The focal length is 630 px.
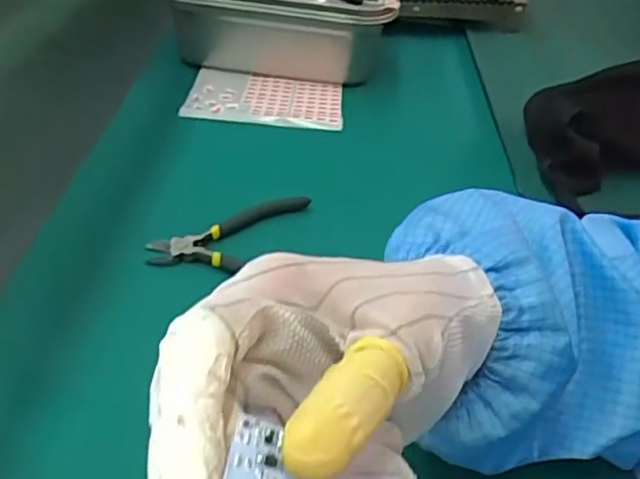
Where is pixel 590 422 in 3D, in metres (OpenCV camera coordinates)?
(0.129, 0.088, 0.301)

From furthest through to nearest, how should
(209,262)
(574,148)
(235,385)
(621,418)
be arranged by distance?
1. (574,148)
2. (209,262)
3. (621,418)
4. (235,385)

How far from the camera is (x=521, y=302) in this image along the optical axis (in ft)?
0.81

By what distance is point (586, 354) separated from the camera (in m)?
0.31

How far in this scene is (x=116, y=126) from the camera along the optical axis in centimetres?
56.9

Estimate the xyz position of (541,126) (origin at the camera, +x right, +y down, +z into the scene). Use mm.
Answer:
(186, -96, 522)

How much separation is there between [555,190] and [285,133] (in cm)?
24.6

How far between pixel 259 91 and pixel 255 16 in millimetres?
73

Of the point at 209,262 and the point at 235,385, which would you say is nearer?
the point at 235,385

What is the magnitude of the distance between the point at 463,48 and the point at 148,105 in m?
0.38

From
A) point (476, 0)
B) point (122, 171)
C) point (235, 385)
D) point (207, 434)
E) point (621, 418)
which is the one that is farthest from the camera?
point (476, 0)

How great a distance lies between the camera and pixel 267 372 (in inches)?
7.58

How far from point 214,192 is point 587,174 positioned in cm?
33.3

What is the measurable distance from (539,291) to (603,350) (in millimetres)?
82

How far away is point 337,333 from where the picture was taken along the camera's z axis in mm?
194

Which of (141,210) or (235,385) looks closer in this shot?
(235,385)

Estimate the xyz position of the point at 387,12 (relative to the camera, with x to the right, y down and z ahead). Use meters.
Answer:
(0.065, -0.222, 0.602)

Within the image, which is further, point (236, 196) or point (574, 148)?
point (236, 196)

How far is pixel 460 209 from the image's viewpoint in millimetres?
308

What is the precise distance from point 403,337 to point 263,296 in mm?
43

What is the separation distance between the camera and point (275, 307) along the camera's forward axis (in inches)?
7.40

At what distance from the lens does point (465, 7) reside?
2.490 feet

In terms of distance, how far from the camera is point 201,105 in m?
0.60
